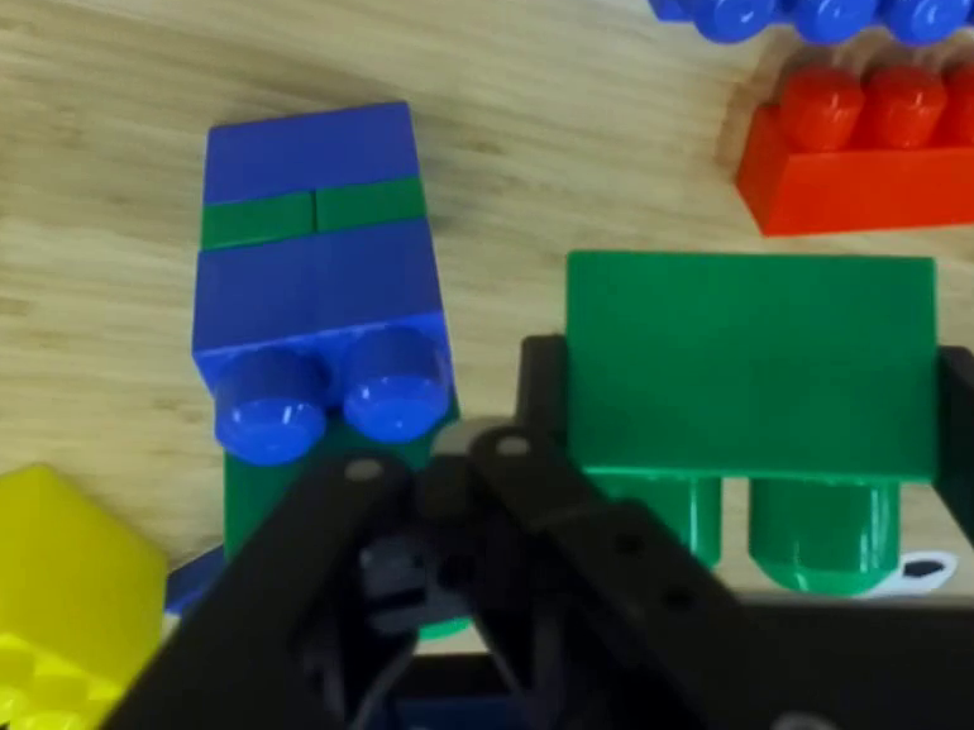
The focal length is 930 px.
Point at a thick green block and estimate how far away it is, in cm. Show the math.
Position in the image: (753, 358)
Endpoints: (569, 364), (935, 371)
Span in the image = √((935 - 569)² + (371 - 364)²) = 366 px
Actual span ≈ 6.0 cm
Distance = focal length · actual span / span in the image = 930 · 6.0 / 366 = 15.2 cm
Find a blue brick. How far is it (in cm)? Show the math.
Position in the image: (309, 152)
Endpoints: (205, 167), (412, 138)
Span in the image = √((412 - 205)² + (167 - 138)²) = 209 px
Actual span ≈ 6.2 cm
Distance = focal length · actual span / span in the image = 930 · 6.2 / 209 = 27.6 cm
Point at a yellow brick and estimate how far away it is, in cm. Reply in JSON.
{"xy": [56, 595], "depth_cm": 36.5}
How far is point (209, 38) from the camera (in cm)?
27.5
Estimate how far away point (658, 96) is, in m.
0.325
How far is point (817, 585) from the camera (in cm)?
15.6
